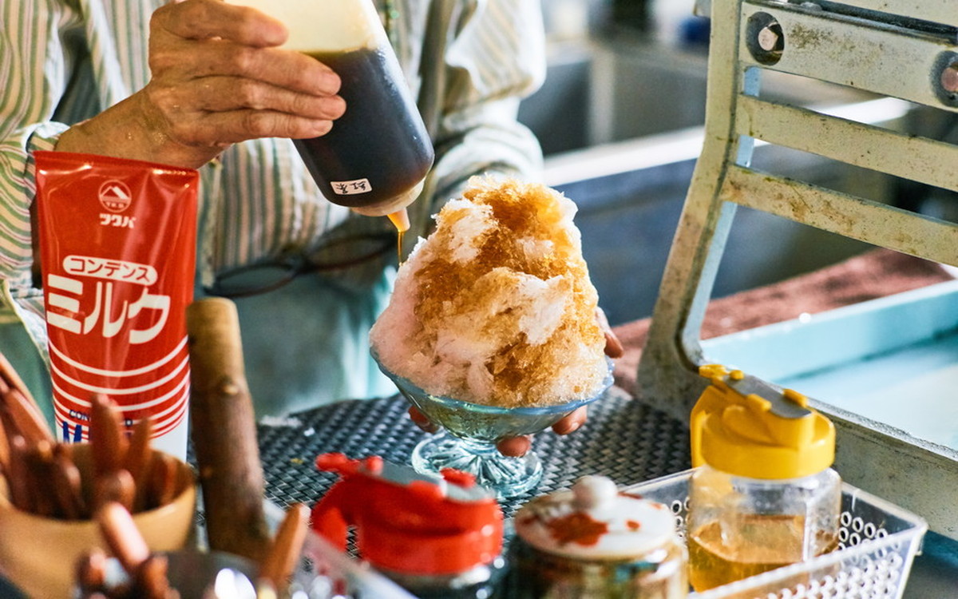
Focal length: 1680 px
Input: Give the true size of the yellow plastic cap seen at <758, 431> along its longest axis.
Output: Somewhere around 2.9 in.
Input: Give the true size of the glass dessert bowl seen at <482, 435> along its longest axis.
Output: Somewhere around 5.1 in.
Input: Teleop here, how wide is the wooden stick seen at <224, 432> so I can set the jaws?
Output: I'd estimate 1.2 in.
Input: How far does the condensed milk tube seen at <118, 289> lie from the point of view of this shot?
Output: Close to 33.6 in.
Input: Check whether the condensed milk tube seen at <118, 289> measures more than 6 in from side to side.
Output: no
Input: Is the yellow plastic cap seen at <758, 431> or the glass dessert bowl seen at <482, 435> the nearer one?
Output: The nearer one is the yellow plastic cap.
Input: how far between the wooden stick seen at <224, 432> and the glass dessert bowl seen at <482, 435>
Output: The distance is about 9.7 in.
